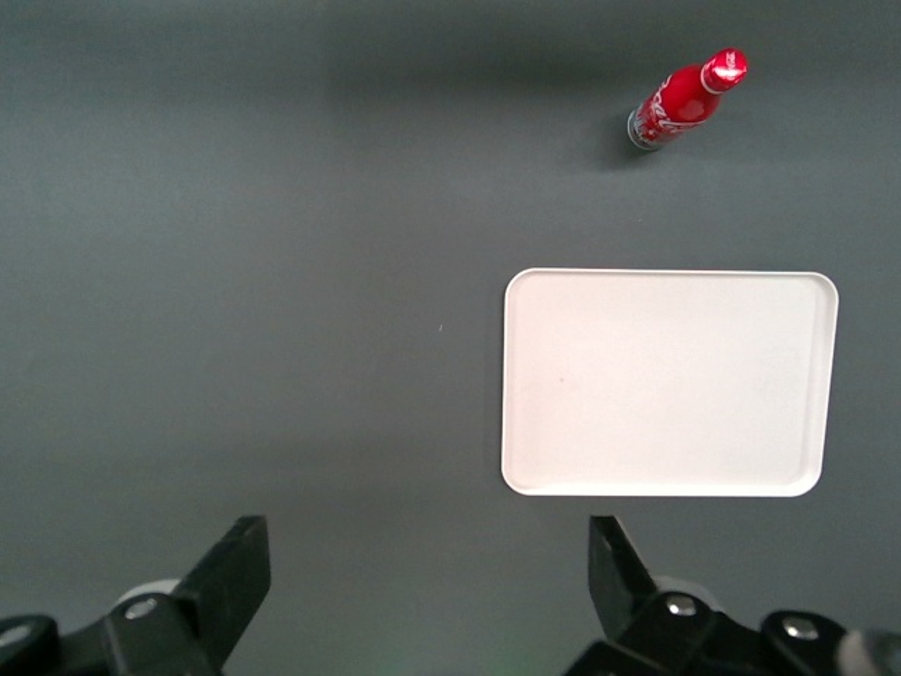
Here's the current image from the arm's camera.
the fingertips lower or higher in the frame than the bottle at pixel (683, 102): Lower
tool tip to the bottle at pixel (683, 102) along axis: 337 millimetres
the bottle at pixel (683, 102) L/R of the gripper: Right
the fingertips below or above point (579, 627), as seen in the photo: Above
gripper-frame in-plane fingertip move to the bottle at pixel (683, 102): Right by 202 millimetres, up by 215 millimetres
